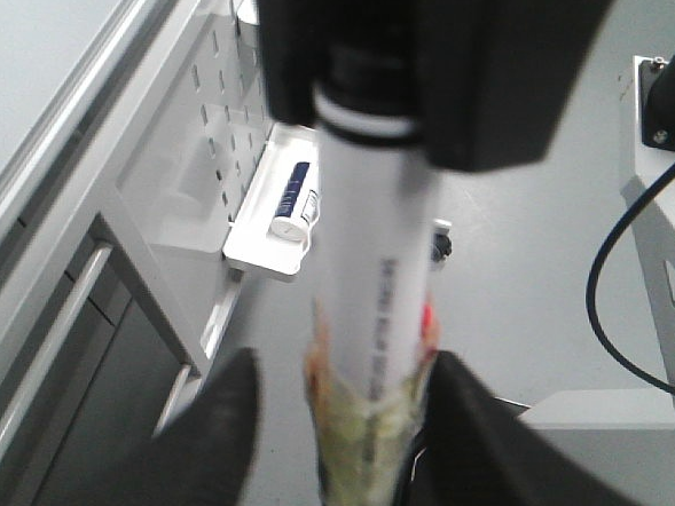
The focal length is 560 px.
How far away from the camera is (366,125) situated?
6.2cm

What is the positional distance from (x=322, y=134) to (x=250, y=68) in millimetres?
506

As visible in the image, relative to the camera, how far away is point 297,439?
1.055m

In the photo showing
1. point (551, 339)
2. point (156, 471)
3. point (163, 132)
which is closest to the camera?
point (156, 471)

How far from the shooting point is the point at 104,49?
281 mm

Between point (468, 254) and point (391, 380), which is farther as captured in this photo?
point (468, 254)

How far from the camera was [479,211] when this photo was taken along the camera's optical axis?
121.1 cm

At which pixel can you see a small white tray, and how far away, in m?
[249, 242], 0.646 m

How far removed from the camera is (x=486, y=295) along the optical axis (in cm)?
112.5

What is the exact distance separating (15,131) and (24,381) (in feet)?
0.481

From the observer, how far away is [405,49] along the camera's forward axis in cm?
5.9

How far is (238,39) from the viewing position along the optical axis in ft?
1.585

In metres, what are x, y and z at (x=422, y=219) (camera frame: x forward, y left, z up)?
(0.070, -0.011, 0.004)

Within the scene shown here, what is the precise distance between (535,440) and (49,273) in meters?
0.269

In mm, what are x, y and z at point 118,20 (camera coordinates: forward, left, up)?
(287, 111, 119)

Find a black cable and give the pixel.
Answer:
(590,297)

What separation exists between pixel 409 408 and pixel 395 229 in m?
0.038

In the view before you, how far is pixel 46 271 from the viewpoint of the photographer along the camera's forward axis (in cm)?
28.5

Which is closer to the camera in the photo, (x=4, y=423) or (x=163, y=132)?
(x=4, y=423)
